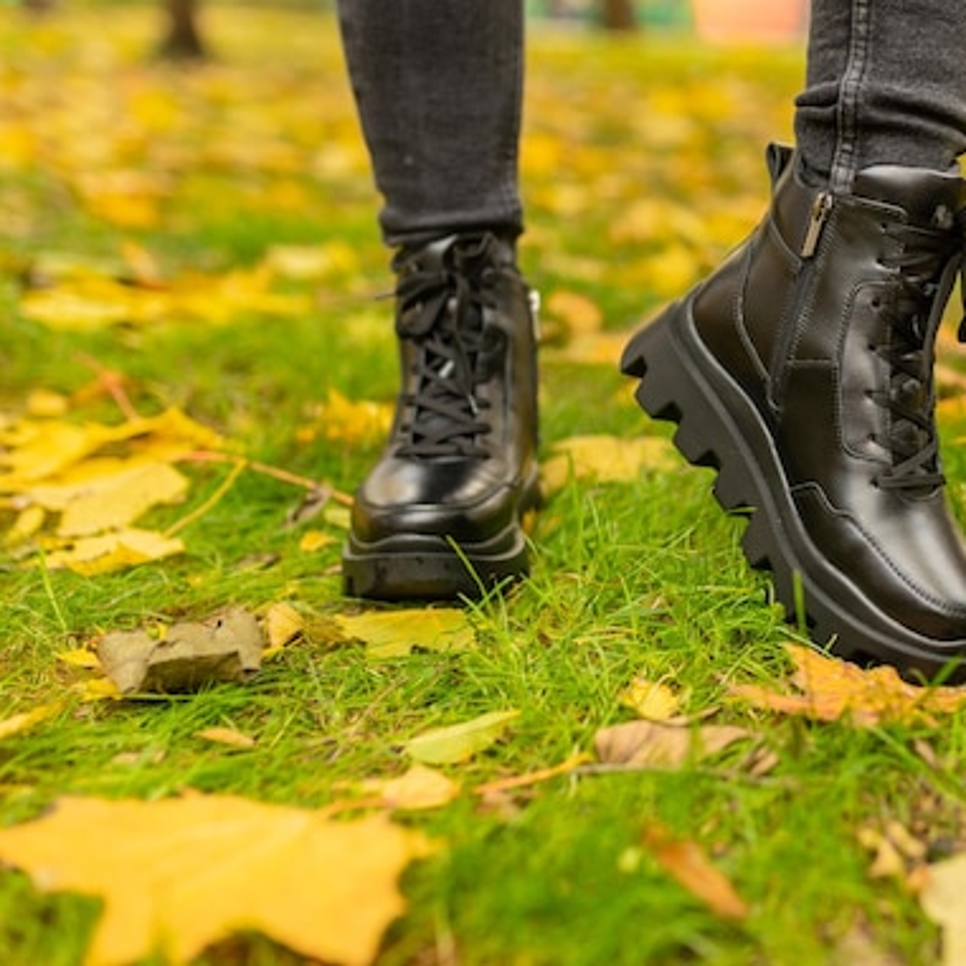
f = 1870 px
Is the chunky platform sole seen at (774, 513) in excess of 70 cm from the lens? yes
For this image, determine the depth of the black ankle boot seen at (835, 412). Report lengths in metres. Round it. It's roughly 0.92 m from the lens.
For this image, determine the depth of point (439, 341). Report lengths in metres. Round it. 1.04 m from the camera.
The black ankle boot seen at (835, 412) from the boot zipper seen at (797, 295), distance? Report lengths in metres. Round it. I get 0.06 m.
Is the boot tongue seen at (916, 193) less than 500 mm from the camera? no
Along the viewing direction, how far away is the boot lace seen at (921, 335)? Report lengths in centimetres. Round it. About 91 cm from the camera.
